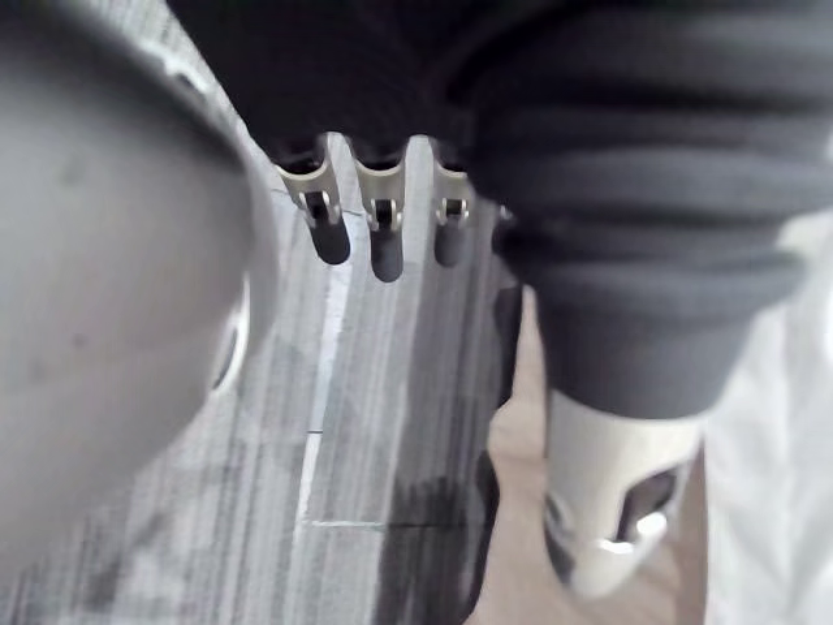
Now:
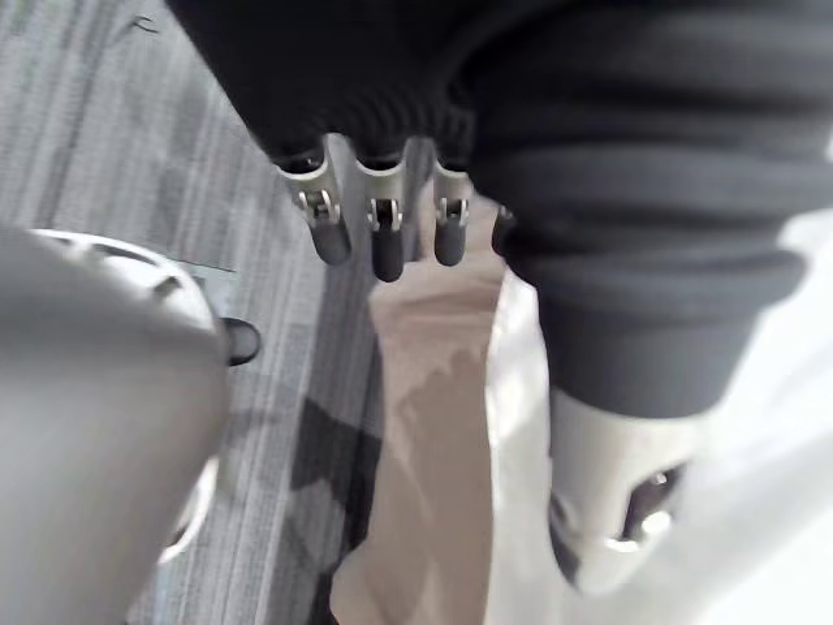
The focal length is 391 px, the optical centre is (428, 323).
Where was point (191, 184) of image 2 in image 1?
hidden
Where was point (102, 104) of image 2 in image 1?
hidden
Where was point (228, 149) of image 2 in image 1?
hidden
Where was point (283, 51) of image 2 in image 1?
on the gripper
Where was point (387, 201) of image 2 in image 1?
on the gripper
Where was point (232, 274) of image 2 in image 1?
hidden
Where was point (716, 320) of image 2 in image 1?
on the gripper
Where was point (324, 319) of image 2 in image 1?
hidden
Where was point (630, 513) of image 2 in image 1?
on the gripper
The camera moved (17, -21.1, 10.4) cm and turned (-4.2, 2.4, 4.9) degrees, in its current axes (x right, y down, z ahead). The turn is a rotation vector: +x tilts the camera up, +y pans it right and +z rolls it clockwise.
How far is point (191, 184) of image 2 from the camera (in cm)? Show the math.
Same point in image 1: hidden, so can't triangulate
Depth ≈ 52.9 cm
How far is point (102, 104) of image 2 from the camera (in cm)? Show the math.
Same point in image 1: hidden, so can't triangulate
Depth ≈ 49.1 cm
